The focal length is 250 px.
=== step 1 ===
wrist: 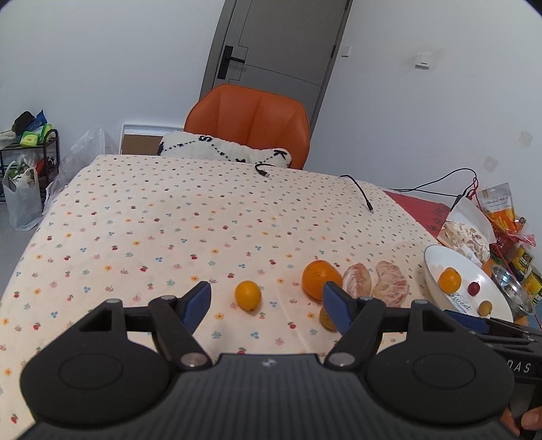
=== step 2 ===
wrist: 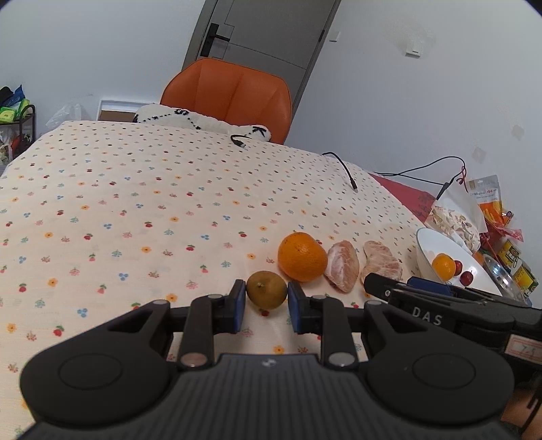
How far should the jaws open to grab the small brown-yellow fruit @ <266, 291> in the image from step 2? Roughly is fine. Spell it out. One inch
